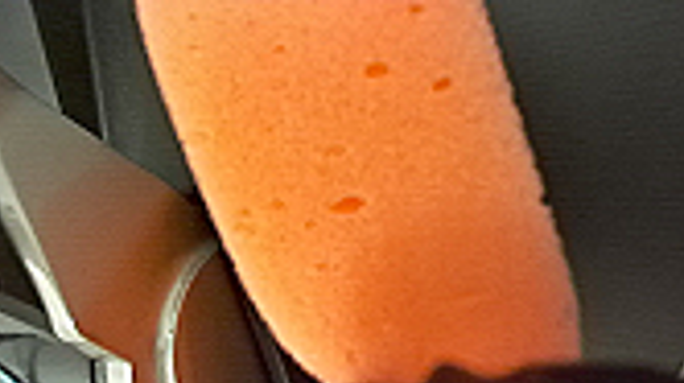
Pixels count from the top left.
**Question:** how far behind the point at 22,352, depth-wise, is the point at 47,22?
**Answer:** 11.2 cm

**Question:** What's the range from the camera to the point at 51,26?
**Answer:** 29.6 cm

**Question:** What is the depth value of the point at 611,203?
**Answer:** 13.5 cm

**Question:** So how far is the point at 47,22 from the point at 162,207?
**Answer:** 26.0 cm

